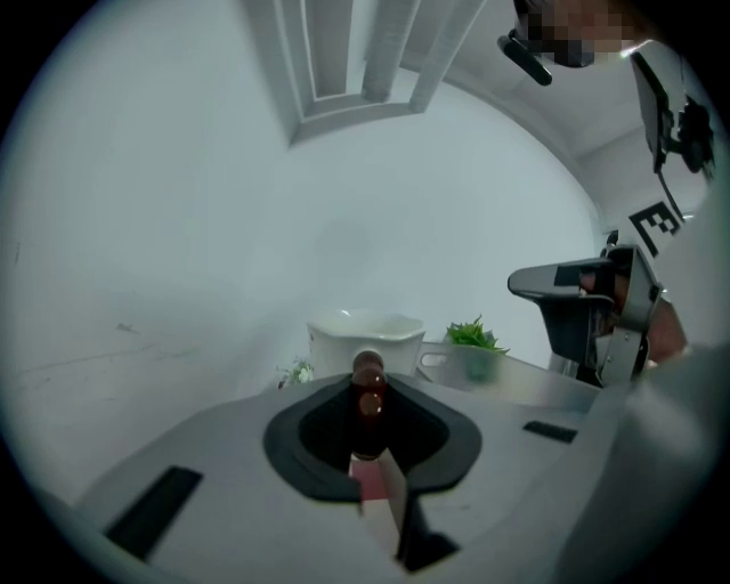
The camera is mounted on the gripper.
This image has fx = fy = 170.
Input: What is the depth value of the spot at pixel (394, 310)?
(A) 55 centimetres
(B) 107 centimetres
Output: A
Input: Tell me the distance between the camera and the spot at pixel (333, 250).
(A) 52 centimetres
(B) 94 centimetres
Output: A
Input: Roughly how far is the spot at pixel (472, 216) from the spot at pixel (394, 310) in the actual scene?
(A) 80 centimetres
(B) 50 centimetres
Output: B
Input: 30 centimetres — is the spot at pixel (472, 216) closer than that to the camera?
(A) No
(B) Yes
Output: A
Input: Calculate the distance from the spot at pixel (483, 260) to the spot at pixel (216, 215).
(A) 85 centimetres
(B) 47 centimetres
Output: A
